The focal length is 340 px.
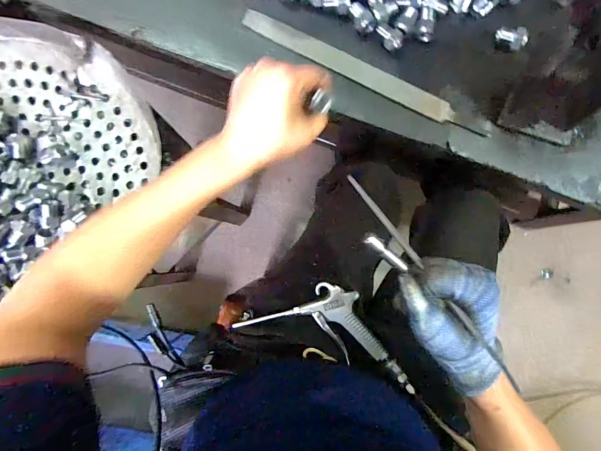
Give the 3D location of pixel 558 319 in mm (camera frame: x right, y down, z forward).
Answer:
(754, 276, 910)

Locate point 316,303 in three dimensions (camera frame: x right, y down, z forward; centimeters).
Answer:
(2.4, 10.4, 44.6)

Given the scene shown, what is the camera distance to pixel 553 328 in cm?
91.5

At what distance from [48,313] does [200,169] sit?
0.473 ft

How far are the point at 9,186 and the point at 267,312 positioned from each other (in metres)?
0.346

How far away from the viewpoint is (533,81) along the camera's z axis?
0.340 metres

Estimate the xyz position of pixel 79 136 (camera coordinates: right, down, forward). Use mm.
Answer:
(-278, -114, 466)

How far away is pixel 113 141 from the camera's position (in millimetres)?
455

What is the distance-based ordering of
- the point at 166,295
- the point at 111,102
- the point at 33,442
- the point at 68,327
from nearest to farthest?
the point at 33,442, the point at 68,327, the point at 111,102, the point at 166,295

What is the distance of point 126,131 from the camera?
1.475 ft

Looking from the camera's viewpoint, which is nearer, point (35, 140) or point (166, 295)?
point (35, 140)

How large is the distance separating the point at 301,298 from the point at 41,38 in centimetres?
44.3

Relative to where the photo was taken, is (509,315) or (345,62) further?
(509,315)

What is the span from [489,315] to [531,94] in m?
0.265

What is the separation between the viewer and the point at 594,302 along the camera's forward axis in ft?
2.836

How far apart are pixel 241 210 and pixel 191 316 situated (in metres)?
0.307

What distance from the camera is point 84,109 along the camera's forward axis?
460mm

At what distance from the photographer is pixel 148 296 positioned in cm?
84.2

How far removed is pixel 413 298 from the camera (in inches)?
8.79

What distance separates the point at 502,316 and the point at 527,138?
0.786m

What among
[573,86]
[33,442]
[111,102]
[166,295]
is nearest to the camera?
[33,442]

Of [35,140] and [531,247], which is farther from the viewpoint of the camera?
[531,247]

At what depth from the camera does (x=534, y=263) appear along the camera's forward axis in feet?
2.991
